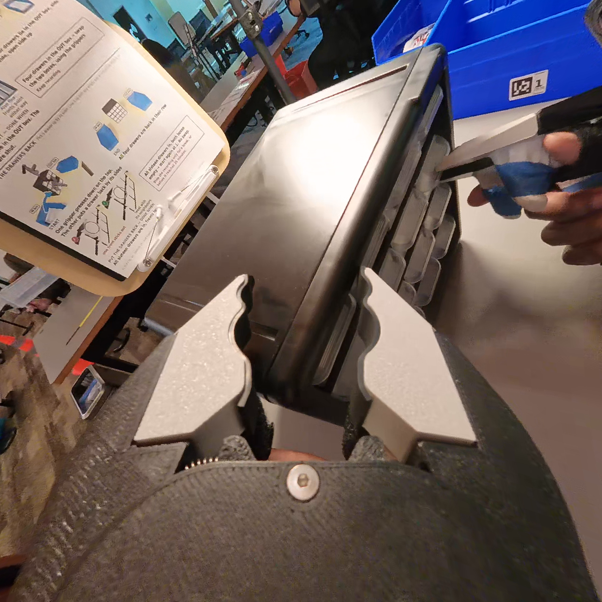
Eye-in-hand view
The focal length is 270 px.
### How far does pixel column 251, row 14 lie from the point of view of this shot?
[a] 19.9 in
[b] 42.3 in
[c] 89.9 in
[a]

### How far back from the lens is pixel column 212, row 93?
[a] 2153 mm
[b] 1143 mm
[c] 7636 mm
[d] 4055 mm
[a]

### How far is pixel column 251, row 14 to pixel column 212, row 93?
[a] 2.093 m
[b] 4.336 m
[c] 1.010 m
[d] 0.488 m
[a]

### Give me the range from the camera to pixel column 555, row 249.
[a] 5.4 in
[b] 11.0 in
[b]

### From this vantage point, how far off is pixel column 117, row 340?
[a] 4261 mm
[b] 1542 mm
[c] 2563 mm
[c]

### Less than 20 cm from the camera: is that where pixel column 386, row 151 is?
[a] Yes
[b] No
[a]

